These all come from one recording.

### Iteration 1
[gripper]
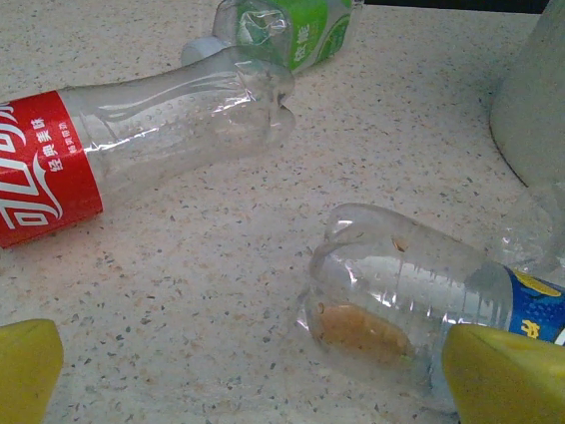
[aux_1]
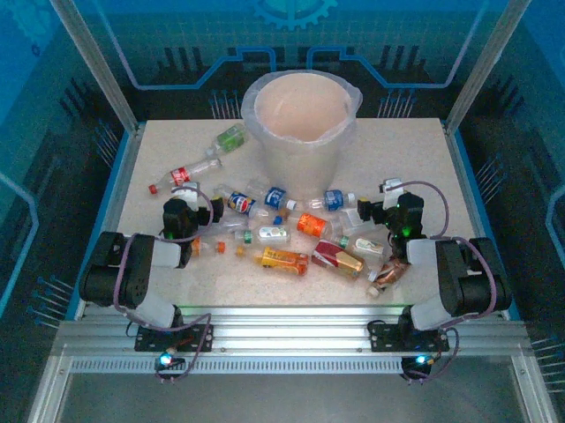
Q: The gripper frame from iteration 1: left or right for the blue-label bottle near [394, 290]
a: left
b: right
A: b
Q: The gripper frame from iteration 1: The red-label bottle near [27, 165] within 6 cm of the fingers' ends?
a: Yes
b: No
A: b

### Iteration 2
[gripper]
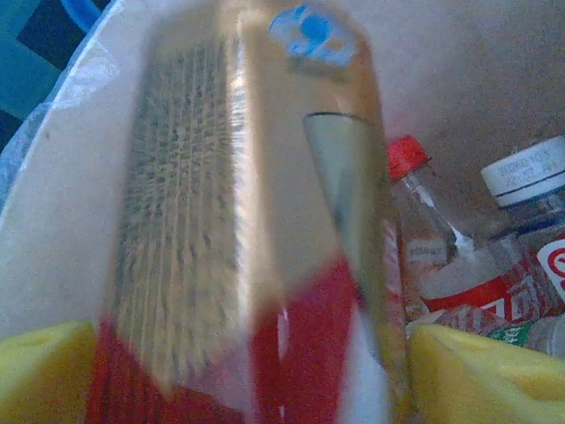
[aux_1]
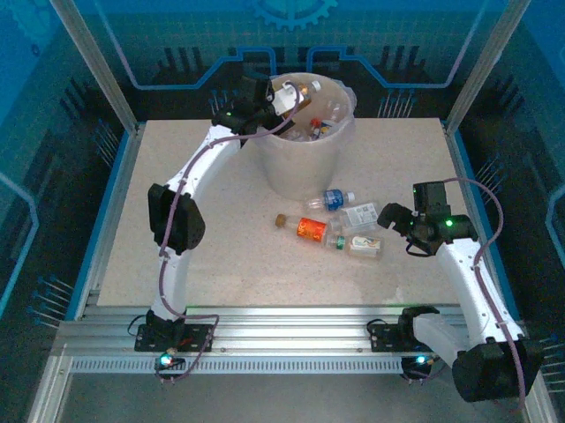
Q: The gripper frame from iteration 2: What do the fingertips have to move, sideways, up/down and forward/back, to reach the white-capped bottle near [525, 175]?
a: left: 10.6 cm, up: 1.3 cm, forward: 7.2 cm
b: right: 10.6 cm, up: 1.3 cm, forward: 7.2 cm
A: b

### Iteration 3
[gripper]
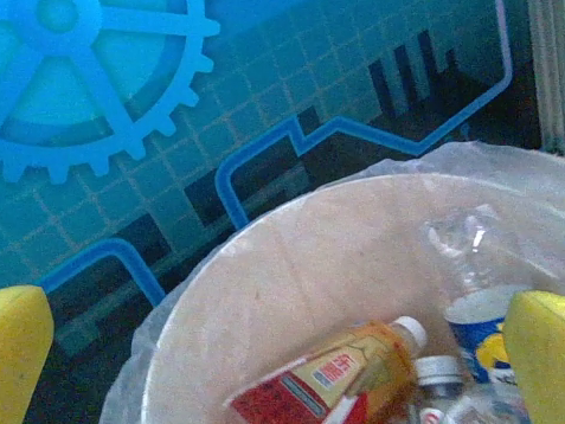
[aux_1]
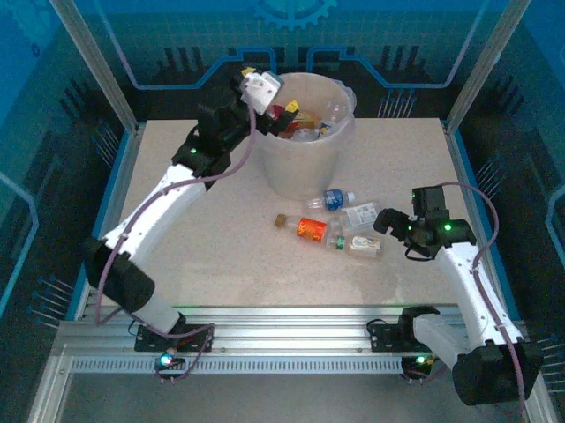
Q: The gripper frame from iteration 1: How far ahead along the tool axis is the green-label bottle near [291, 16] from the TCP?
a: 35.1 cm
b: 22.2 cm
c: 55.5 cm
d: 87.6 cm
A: b
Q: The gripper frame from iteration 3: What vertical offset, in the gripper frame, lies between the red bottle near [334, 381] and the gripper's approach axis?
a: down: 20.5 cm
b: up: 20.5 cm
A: a
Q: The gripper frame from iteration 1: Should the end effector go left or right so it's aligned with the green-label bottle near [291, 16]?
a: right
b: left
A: a
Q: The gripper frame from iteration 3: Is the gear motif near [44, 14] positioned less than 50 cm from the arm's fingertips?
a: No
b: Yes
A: b
